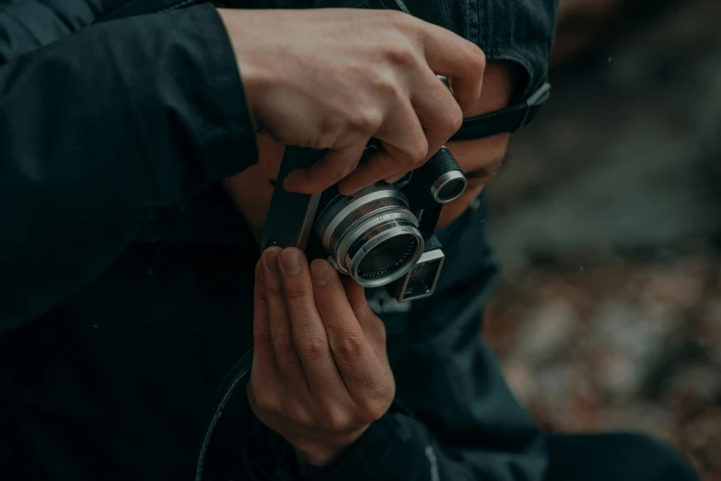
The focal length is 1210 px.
Find how much deeper the strap buckle at pixel (535, 101) is than the camera at pixel (369, 223) in this image. (Unit: inches) Round it. Write numbers in words.
Five inches.
Point (226, 207) is less than 17 inches from camera, true?
Nope.
does point (129, 131) sit further than 10 inches away from the lens
Yep.
Checking: how far is point (17, 107) from my camera right now (inches)? Round it. Write numbers in words.
Twenty-six inches.
Can you measure the camera at pixel (369, 223) to the strap buckle at pixel (535, 101) (inches)? Round it. Write numbers in words.
Seven inches.
Please give distance of point (198, 371) from point (17, 107). (Unit: inches) Round it. Write numbers in words.
Fifteen inches.
